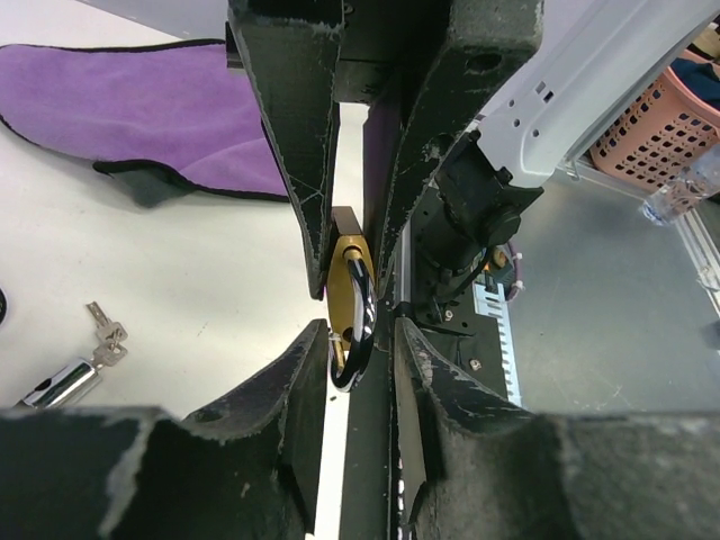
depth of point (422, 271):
46.3 cm.
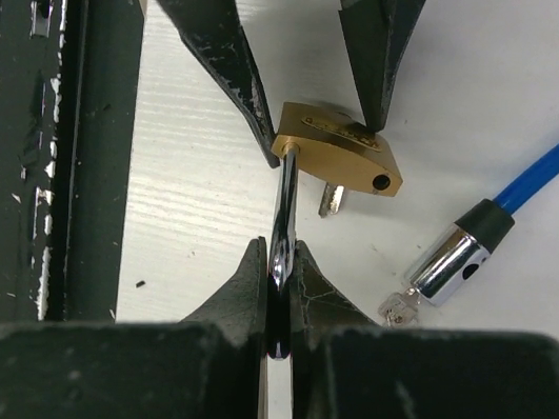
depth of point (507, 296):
22.9 cm.
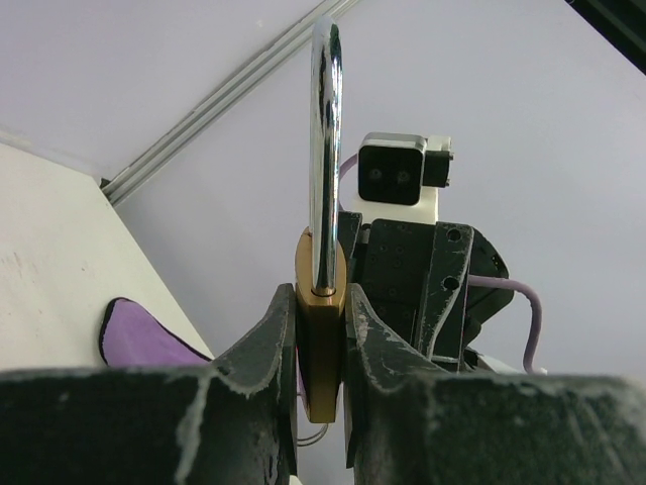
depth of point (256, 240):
77.4 cm.
